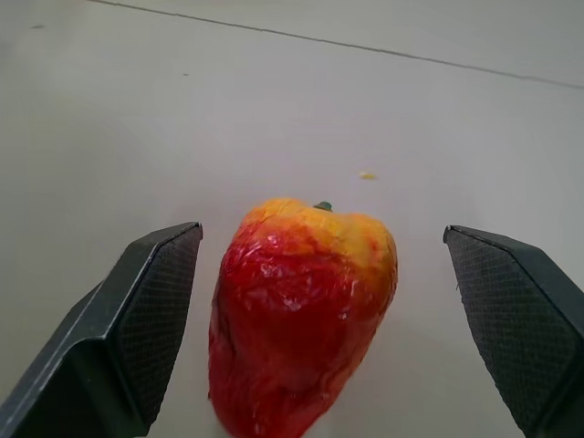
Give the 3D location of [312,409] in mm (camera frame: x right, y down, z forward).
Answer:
(6, 44, 82)

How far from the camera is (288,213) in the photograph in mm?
88

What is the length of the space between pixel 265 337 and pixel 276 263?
1.6 cm

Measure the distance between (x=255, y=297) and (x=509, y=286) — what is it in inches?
2.04

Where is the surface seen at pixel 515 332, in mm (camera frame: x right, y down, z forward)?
(45, 22, 70)

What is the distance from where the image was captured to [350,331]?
75mm

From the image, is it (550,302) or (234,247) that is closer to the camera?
(550,302)

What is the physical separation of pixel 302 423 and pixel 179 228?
0.055 m

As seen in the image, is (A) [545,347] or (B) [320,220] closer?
(A) [545,347]

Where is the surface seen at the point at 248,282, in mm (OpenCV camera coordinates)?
(-8, 14, 77)

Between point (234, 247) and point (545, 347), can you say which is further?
point (234, 247)

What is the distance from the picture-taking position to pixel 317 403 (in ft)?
0.268

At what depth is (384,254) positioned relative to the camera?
0.280 ft

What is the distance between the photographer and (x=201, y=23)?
0.709 ft

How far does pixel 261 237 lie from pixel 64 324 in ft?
0.138

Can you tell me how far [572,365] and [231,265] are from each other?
65 mm

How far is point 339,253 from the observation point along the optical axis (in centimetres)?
7.9

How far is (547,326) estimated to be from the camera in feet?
0.203

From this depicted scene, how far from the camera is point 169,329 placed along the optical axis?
0.252 feet

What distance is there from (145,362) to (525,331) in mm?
71

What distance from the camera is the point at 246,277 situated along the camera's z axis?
7.8 centimetres
